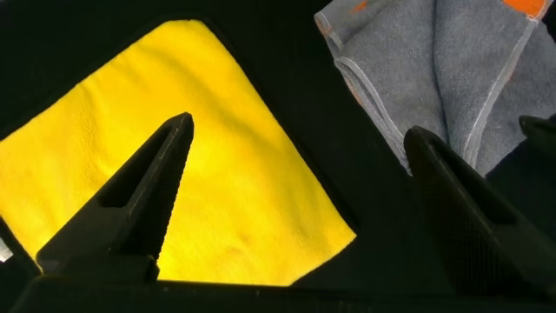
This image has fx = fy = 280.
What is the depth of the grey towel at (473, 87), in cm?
23.7
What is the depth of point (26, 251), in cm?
26.2
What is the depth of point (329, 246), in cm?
26.6
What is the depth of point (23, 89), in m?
0.267
